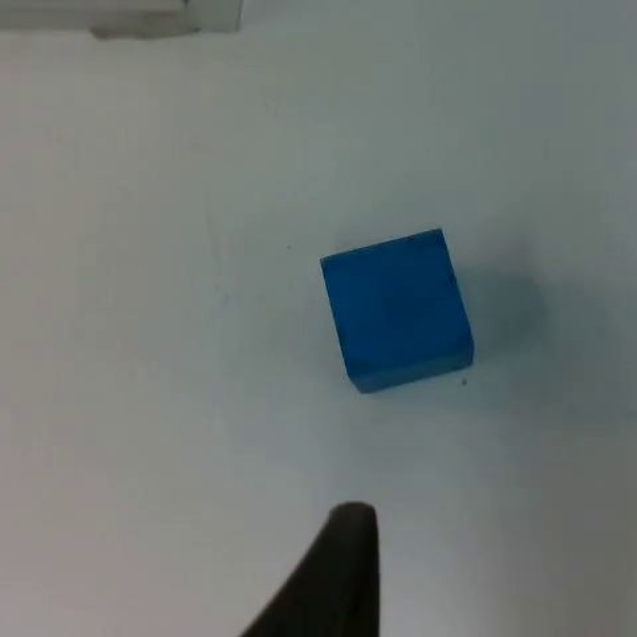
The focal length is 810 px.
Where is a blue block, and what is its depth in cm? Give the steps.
Position in the image: (394, 297)
Opposite edges: (381, 243), (415, 378)
Apparent span = √((415 − 381)² + (378 − 243)²) = 139 px
Physical span ≈ 5.5 cm
Distance from the camera = focal length × physical span ÷ apparent span = 810 × 5.5 ÷ 139 = 32.1 cm
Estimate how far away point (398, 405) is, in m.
0.344
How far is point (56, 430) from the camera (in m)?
0.350
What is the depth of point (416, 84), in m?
0.375
